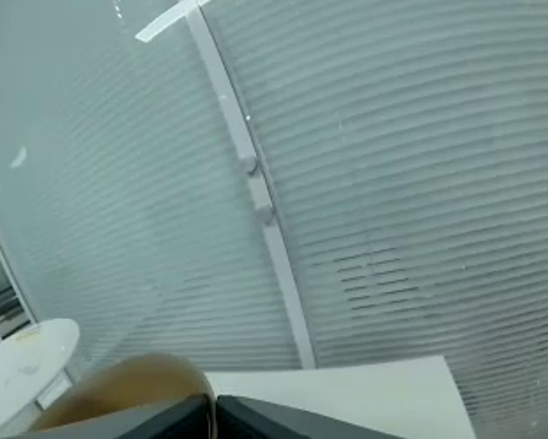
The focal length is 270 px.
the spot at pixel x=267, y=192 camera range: 20 in
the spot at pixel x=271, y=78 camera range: 19 in
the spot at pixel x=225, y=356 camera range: 25 in
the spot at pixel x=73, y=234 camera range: 26 in
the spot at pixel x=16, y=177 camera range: 25 in
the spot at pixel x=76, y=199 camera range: 24 in
